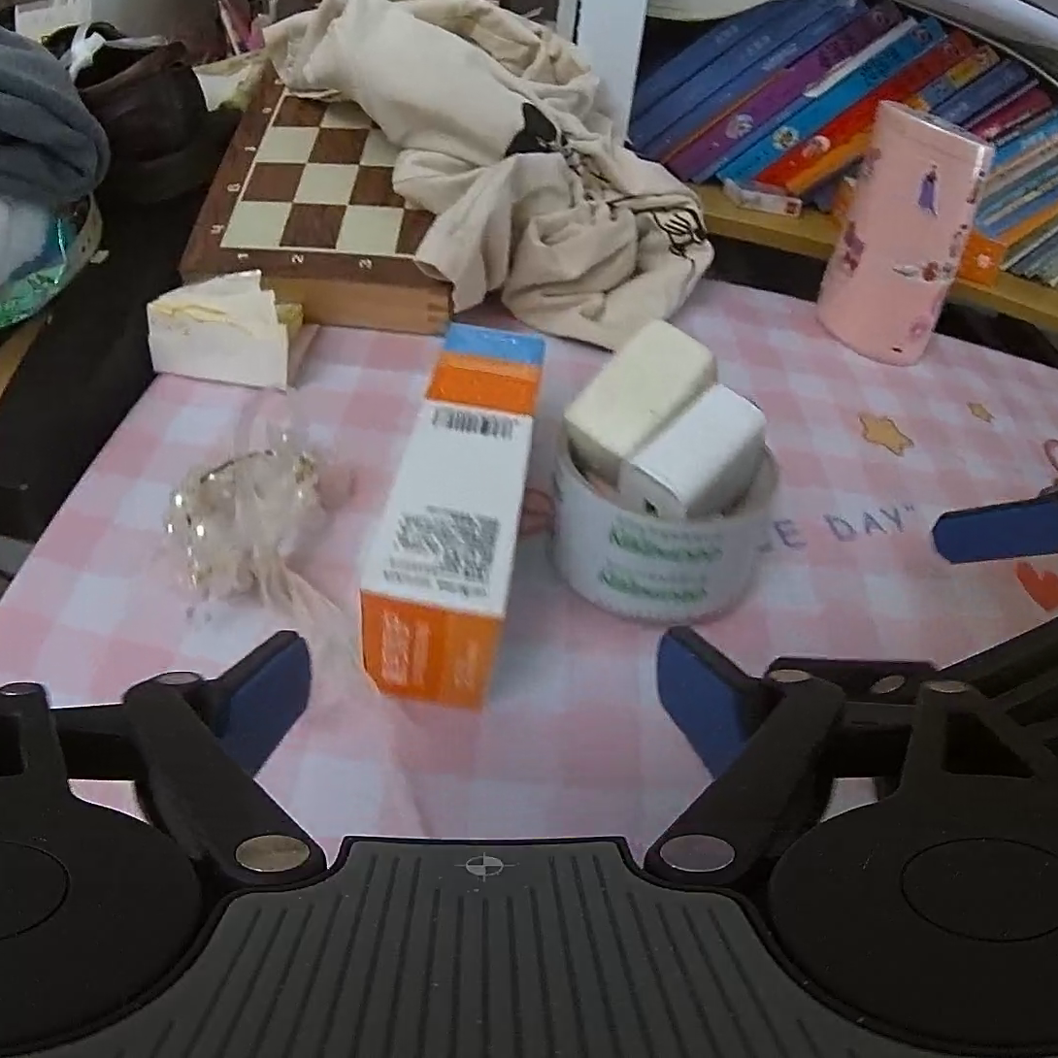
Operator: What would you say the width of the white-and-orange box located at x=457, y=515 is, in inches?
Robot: 1.6
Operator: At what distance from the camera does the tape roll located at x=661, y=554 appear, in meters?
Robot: 0.233
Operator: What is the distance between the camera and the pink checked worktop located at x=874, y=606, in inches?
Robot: 10.8
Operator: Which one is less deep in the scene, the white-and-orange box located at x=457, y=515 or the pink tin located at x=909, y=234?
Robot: white-and-orange box
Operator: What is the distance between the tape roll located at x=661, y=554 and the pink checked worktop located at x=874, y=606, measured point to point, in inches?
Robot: 4.7
